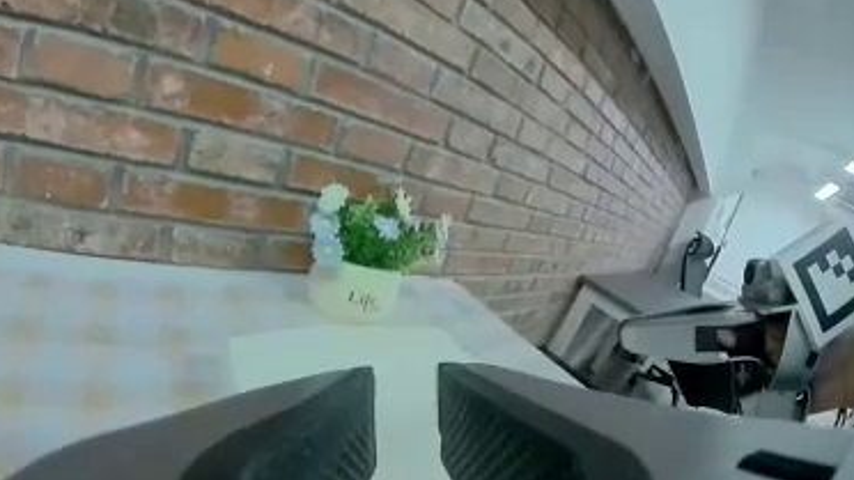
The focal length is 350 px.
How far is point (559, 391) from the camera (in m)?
0.069
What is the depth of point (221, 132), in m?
0.362
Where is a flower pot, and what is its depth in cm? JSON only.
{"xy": [350, 292], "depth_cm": 42.3}
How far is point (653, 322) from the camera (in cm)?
21.9
